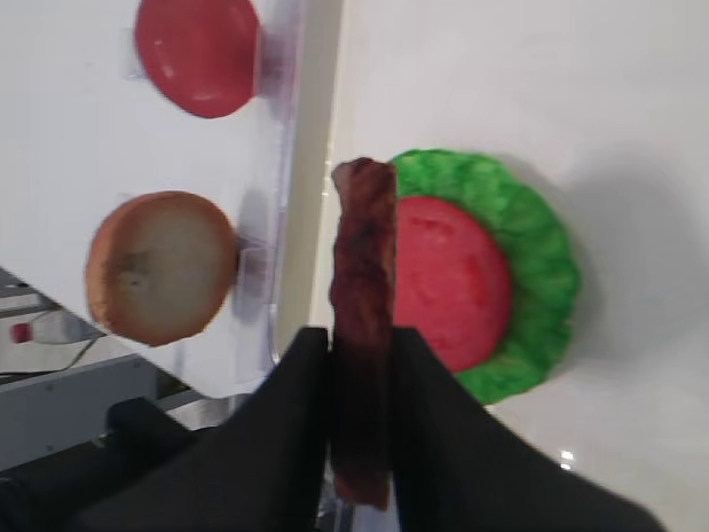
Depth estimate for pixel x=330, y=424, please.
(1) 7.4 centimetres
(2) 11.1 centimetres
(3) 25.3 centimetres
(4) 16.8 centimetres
2
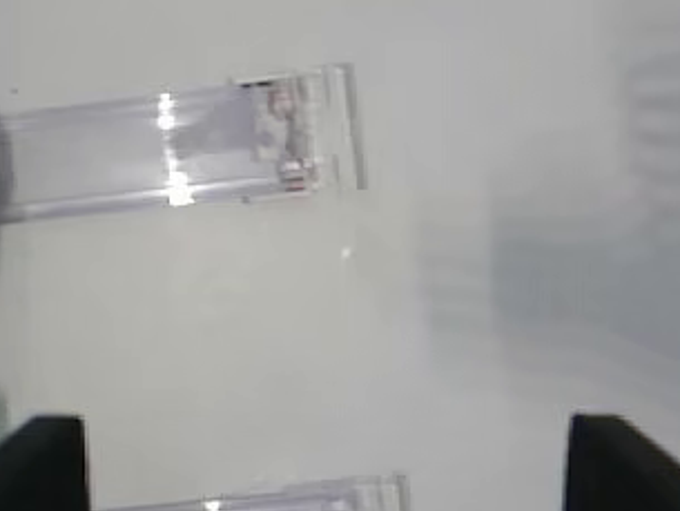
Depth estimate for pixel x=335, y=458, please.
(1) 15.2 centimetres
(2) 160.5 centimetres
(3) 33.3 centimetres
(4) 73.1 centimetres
3
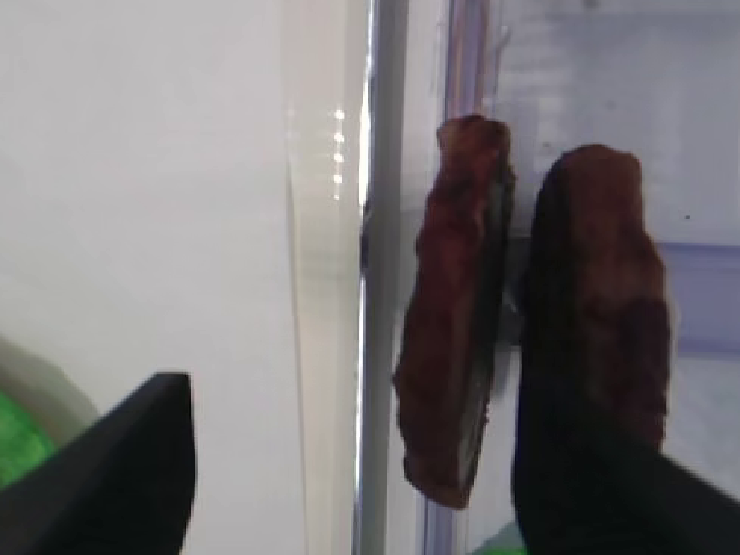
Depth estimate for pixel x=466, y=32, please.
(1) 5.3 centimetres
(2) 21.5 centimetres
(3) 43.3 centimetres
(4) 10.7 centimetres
2
